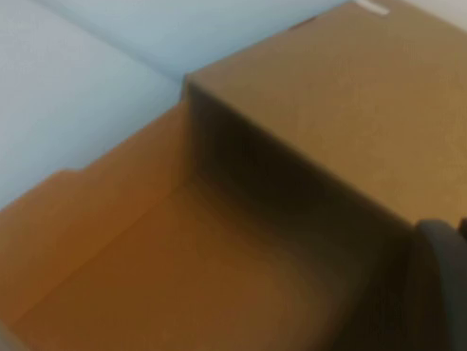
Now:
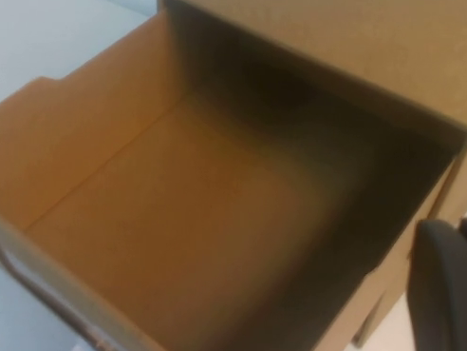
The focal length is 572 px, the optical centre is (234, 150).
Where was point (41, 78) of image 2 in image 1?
[62, 171]
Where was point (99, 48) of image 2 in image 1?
[93, 97]
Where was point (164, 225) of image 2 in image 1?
[170, 323]
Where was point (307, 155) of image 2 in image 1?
[315, 252]
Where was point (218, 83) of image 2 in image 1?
[227, 164]
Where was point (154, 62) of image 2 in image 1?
[169, 147]
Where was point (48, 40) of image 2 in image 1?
[41, 84]
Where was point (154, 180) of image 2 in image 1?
[159, 269]
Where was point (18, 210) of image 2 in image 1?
[19, 301]
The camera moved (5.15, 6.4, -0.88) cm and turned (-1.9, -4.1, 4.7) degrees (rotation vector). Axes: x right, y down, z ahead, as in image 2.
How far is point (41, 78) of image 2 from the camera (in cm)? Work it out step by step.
Match in image 1: (62, 171)
Lens distortion: small
Without the rotation = (62, 171) rotated by (1.9, 4.1, -4.7) degrees = (107, 164)
Shift in y = 164 - 78 = 86 px
Pixels from centre = 164 - 150 = 14 px
Depth = (focal length * move down - pixels from centre * move ahead) / shift = (572 * 6.4 - 14 * (-0.88)) / 86 = (3660.8 - (-12.32)) / 86 = 3673.12 / 86 = 42.7 cm
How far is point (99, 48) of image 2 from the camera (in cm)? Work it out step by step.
Match in image 1: (93, 97)
Lens distortion: small
Without the rotation = (93, 97) rotated by (1.9, 4.1, -4.7) degrees = (131, 89)
Shift in y = 89 - 48 = 41 px
Pixels from centre = 89 - 150 = -61 px
Depth = (focal length * move down - pixels from centre * move ahead) / shift = (572 * 6.4 - (-61) * (-0.88)) / 41 = (3660.8 - 53.68) / 41 = 3607.12 / 41 = 88.0 cm
